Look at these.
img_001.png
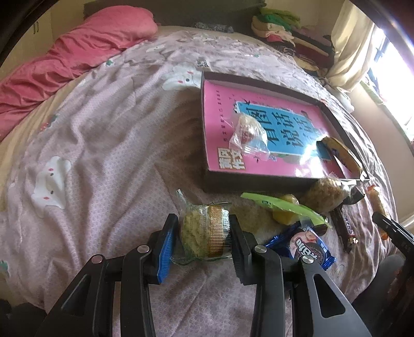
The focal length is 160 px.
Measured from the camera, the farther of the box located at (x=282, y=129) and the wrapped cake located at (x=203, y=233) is the box.
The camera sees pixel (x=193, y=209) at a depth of 0.10 metres.
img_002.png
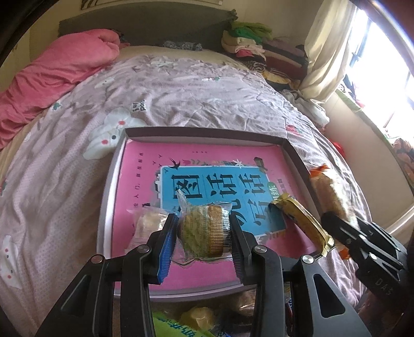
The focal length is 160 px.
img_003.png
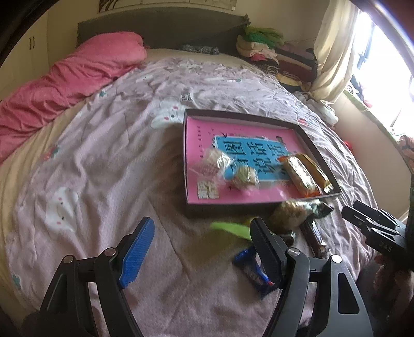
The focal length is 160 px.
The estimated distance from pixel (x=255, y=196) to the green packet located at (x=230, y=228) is 0.09 metres.
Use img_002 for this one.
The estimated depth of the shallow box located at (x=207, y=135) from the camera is 0.26 metres.
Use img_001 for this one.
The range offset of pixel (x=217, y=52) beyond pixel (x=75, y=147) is 0.27 metres.
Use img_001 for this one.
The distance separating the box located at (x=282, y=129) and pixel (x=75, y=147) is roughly 0.32 metres.
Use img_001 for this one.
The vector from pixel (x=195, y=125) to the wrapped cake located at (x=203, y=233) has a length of 0.15 metres.
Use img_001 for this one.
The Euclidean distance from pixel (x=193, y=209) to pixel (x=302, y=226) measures 0.12 metres.
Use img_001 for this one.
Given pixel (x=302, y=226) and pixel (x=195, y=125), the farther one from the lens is pixel (x=195, y=125).
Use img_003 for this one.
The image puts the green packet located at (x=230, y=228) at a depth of 0.16 metres.
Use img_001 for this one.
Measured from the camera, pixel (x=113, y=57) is 0.38 metres away.
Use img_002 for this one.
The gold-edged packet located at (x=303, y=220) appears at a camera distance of 0.18 metres.
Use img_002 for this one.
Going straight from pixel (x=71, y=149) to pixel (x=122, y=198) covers 0.15 metres.
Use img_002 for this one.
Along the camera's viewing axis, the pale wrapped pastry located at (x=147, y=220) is 0.14 metres out.
